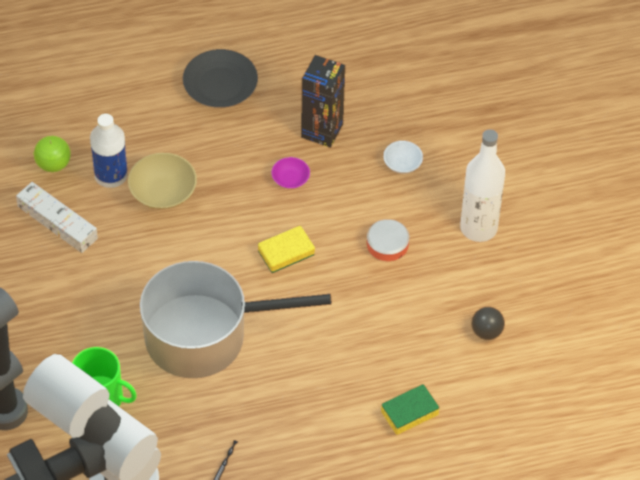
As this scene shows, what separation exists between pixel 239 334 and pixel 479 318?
0.467 metres

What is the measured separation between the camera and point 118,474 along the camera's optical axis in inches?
150.83

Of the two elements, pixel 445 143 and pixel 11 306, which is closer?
pixel 11 306

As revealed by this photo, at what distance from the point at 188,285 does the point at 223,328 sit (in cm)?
11.0

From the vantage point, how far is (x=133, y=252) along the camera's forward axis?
4539 millimetres

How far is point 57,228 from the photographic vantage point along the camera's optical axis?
453.6 cm

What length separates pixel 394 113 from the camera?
4.753 metres

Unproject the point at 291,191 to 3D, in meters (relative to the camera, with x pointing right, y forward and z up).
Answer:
(-0.058, 4.632, 0.099)

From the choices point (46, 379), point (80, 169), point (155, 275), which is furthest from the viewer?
point (80, 169)

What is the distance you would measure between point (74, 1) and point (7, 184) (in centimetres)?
50.7

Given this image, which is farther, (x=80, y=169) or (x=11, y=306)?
(x=80, y=169)

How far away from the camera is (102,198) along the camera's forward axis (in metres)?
4.615

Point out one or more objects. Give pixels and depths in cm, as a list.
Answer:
- can (387, 240): 452.2 cm
- bottle (108, 153): 453.7 cm

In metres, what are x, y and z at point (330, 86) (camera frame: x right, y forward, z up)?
(0.021, 4.538, 0.308)

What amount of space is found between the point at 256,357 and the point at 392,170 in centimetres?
52.0

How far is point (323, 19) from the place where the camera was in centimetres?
489.9

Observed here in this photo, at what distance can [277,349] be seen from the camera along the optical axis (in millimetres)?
4412

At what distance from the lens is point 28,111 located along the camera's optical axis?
474.2 centimetres
